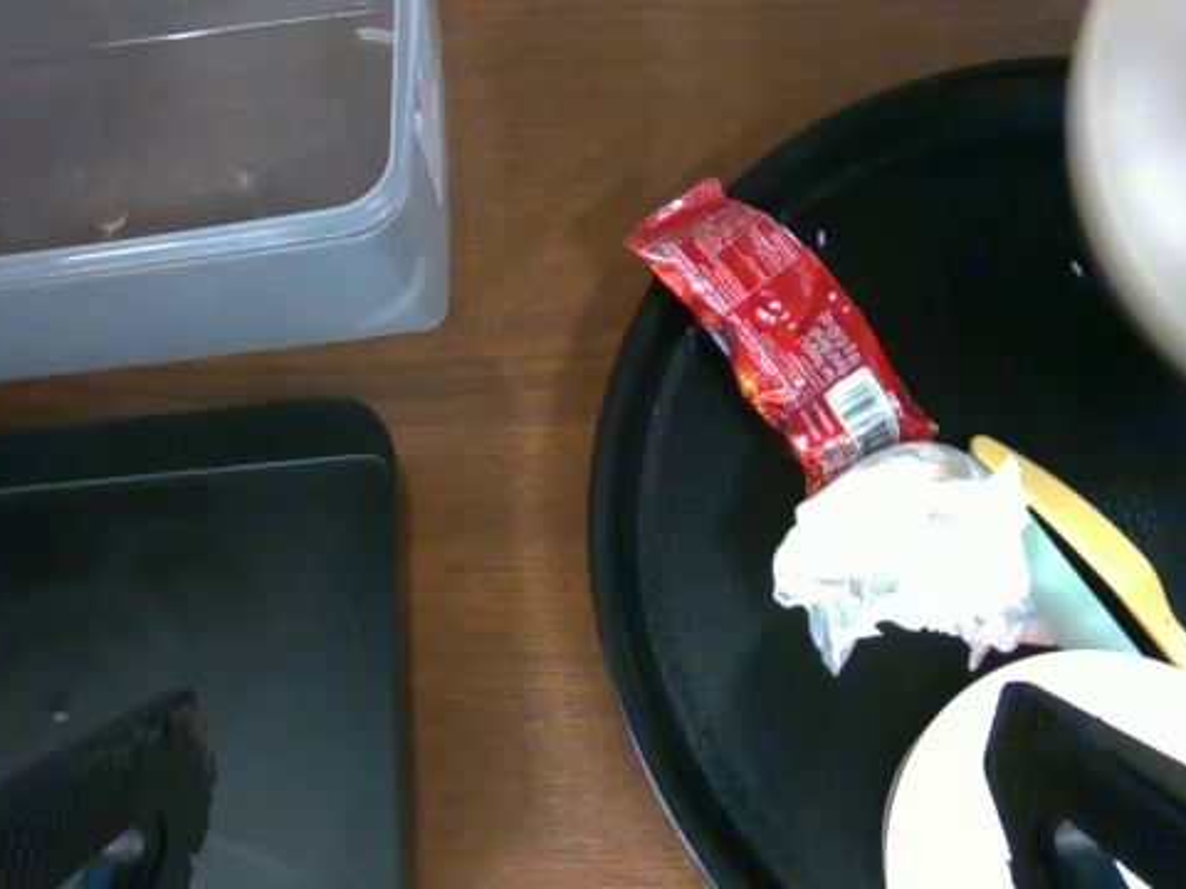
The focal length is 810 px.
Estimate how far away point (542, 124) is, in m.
0.342
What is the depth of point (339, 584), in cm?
28.5
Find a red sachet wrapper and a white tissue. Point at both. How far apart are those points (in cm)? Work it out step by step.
Red sachet wrapper: pixel (742, 272), depth: about 27.5 cm
White tissue: pixel (903, 554), depth: about 24.7 cm
Difference across the image: about 10.3 cm
Depth difference = 27.5 - 24.7 = 2.8 cm
Total distance = sqrt(difference across the image^2 + depth difference^2) = sqrt(10.3^2 + 2.8^2) = 10.7 cm
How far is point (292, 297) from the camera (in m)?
0.265
